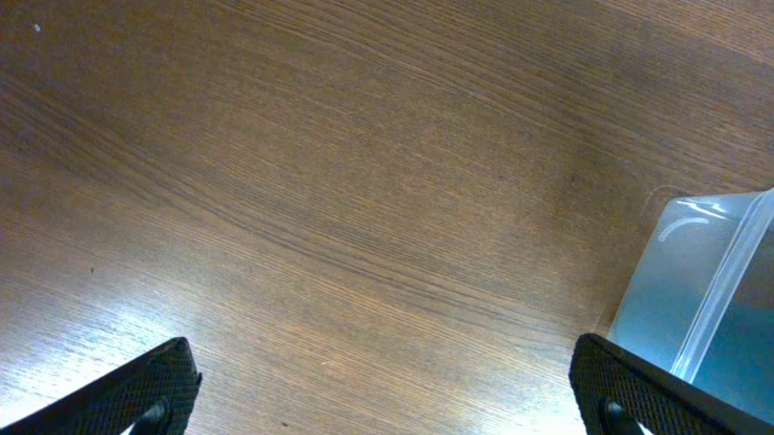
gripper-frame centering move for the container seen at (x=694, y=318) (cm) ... 17 to the right, 7 down
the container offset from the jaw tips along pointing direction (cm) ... 10
